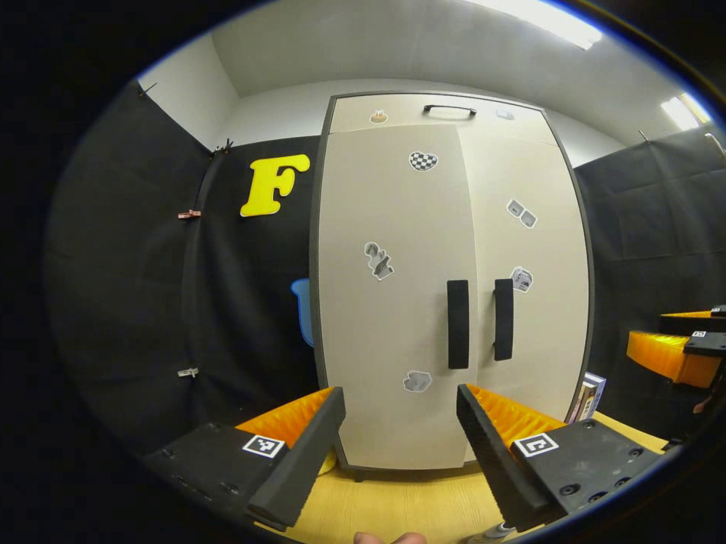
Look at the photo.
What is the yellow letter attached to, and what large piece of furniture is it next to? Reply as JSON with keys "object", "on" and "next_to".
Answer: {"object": "yellow letter F", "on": "black fabric backdrop", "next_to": "cabinet"}
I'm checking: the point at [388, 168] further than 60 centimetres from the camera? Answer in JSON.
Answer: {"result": false}
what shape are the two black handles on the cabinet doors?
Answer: long vertical bars
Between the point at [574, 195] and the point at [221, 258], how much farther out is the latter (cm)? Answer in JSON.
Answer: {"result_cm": 56}
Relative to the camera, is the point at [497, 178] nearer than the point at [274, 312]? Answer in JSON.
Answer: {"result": true}
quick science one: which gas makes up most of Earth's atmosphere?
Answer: nitrogen
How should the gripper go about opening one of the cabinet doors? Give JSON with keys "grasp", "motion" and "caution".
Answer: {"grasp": "close the jaws around one of the black vertical handles", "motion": "pull gently outward and follow the door's swing", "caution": "don't yank, and keep clear of the other handle"}
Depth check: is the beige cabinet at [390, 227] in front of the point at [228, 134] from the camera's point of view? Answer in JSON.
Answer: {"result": true}
